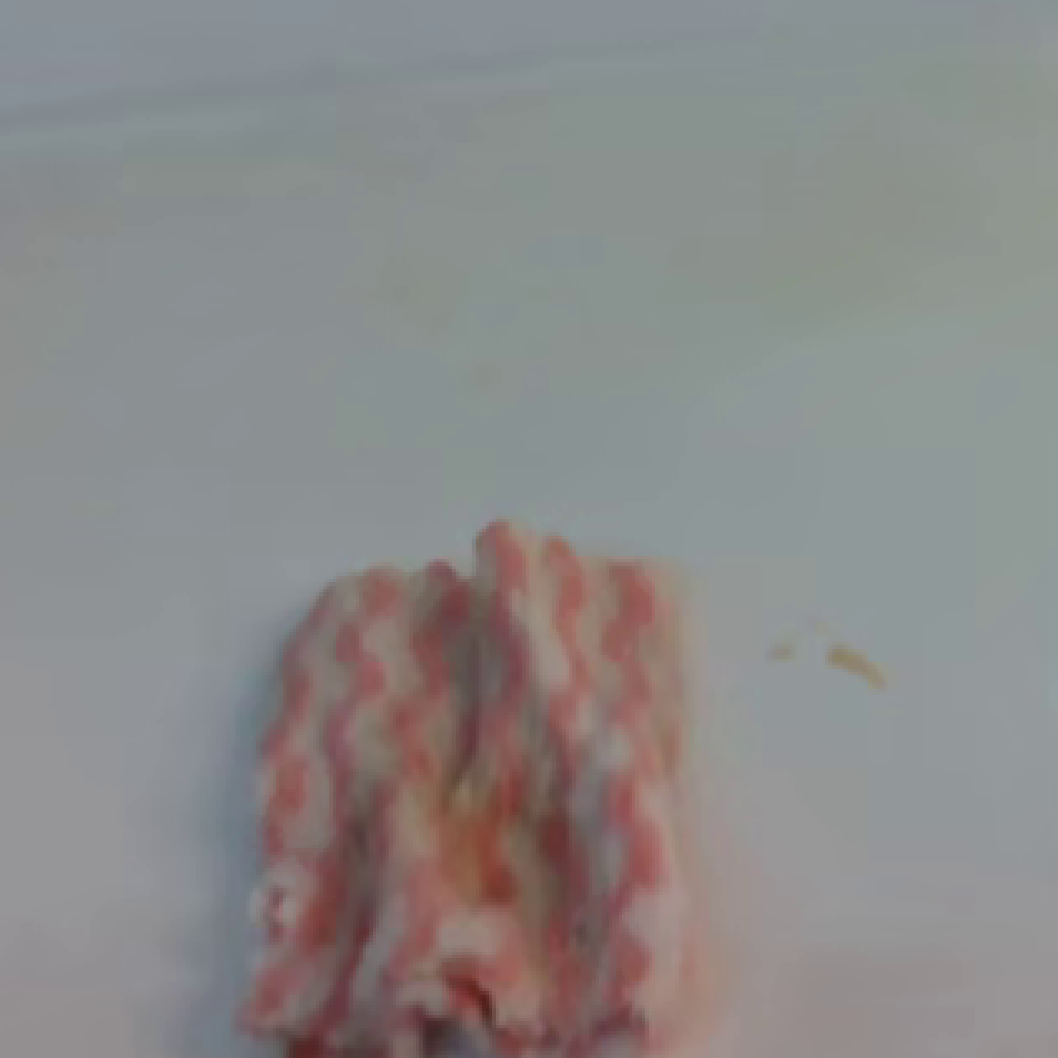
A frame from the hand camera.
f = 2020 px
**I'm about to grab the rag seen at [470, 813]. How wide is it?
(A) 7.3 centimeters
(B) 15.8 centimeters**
A

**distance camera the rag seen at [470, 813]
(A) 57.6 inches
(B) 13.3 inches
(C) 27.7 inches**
B

